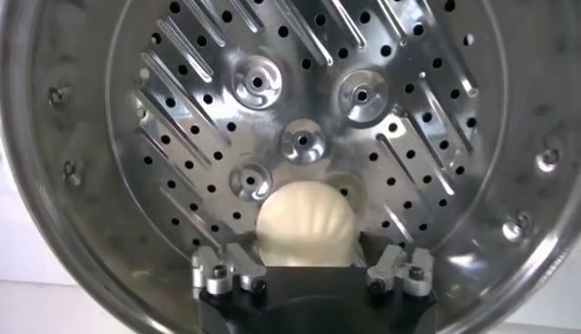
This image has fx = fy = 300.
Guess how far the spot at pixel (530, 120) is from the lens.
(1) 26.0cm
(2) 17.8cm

(2) 17.8cm

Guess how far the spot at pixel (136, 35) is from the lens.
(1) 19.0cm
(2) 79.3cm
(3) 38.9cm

(1) 19.0cm

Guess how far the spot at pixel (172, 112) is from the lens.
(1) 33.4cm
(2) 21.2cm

(2) 21.2cm

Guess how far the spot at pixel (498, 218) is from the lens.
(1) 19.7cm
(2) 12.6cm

(1) 19.7cm

